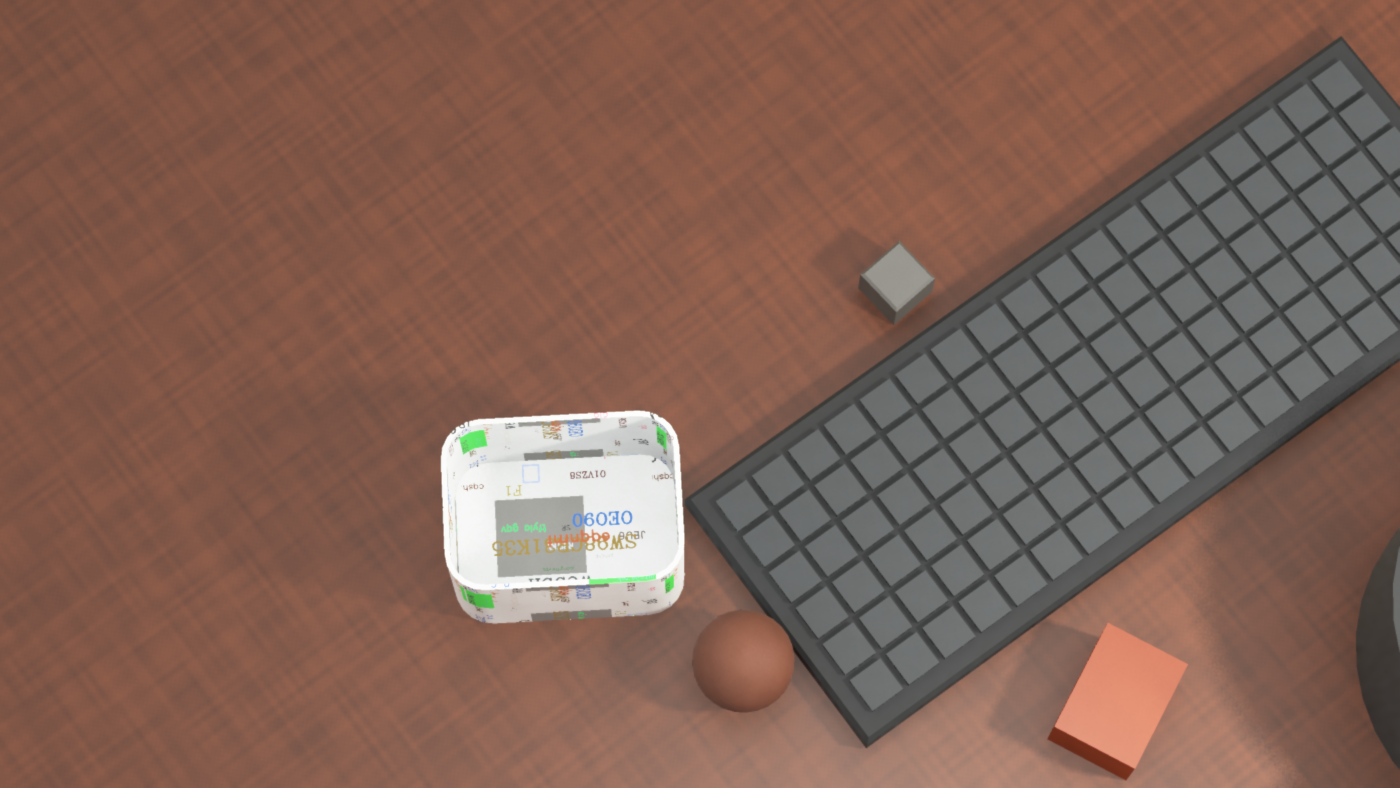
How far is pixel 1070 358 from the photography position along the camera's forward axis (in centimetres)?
151.9

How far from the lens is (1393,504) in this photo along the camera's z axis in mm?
1520

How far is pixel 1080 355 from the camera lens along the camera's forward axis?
151.9cm

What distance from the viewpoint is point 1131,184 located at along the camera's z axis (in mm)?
1545

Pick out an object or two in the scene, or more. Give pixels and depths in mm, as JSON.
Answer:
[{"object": "ball", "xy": [743, 661], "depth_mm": 1458}, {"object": "bin", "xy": [563, 516], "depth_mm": 1514}]

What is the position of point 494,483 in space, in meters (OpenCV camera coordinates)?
(-0.088, 0.038, 1.518)

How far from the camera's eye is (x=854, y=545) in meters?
1.50

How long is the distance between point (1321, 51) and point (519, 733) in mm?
462

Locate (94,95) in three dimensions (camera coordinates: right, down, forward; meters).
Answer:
(-0.268, -0.132, 1.567)

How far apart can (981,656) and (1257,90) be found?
0.945 feet

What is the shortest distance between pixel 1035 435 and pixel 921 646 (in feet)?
0.34

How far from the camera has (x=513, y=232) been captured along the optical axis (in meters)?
1.55

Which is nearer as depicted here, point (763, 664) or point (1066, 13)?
point (763, 664)

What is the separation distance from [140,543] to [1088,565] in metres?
0.40

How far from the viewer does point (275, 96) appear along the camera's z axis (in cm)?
156.7

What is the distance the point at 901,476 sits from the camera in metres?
1.51
